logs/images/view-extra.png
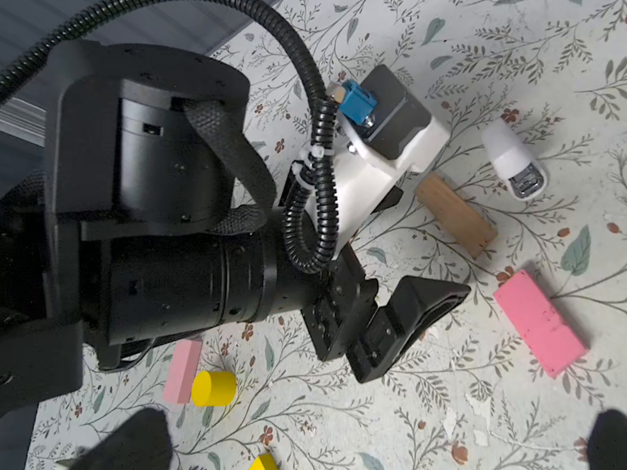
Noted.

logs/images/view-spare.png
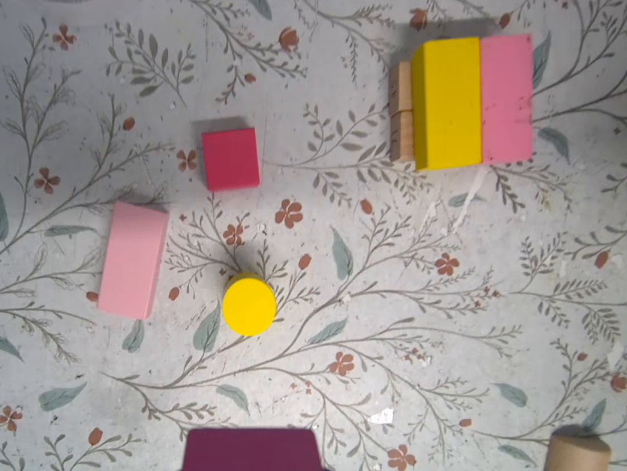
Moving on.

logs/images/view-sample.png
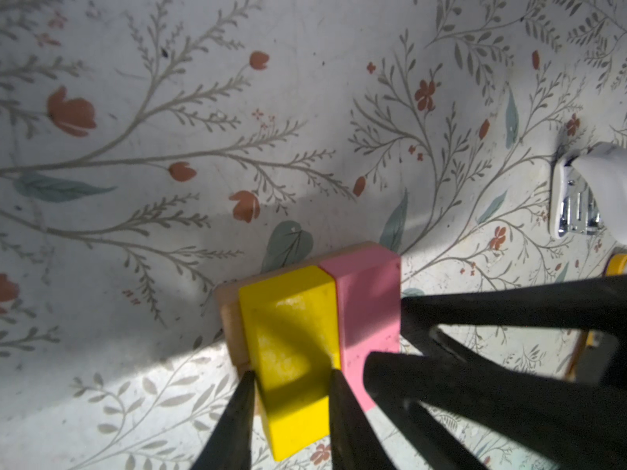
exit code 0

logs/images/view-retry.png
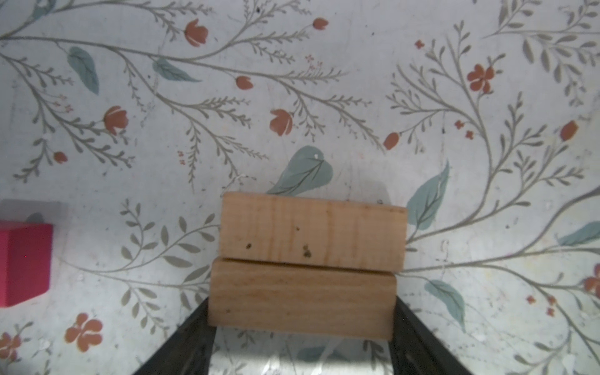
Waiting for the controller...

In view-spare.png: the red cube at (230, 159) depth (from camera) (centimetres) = 21
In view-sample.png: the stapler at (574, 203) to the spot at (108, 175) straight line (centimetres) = 27
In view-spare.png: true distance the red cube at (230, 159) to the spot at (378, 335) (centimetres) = 14
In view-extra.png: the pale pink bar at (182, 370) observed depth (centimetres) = 51
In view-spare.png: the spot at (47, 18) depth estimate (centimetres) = 20
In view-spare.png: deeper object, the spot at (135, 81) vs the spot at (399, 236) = spot at (399, 236)
